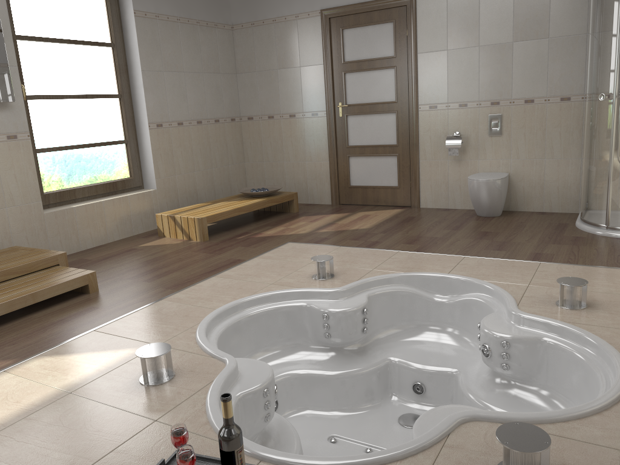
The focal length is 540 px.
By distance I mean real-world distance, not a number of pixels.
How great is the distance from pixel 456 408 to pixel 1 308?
2.53m

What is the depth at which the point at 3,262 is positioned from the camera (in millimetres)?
3651

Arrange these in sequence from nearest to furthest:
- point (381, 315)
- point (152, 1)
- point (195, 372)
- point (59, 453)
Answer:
point (59, 453), point (195, 372), point (381, 315), point (152, 1)

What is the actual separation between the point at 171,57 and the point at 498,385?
453cm

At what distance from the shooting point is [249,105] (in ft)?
21.4

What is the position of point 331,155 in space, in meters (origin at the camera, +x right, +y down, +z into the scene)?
(0.24, -0.87, 6.10)

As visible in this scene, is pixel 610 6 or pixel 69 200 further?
pixel 69 200

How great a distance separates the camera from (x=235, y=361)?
2.41 metres

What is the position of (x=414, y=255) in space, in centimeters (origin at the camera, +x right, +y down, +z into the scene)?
(77, 17, 394)

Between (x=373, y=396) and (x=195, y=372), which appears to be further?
(x=373, y=396)

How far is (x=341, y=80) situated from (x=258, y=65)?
111 cm

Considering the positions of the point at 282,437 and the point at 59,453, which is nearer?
the point at 59,453

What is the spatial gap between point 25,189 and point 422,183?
372 cm

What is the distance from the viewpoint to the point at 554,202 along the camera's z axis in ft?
16.5

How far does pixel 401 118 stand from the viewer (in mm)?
5625

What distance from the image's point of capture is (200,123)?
603 centimetres

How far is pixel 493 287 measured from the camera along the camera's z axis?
3.13 meters

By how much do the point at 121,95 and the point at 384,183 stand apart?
2.86m

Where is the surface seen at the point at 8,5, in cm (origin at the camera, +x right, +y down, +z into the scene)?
(-240, -181, 428)

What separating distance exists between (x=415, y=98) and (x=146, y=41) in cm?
274

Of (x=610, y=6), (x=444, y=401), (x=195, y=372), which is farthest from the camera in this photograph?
(x=610, y=6)

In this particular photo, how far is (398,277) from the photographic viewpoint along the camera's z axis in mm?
3464

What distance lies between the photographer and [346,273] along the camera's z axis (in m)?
3.62
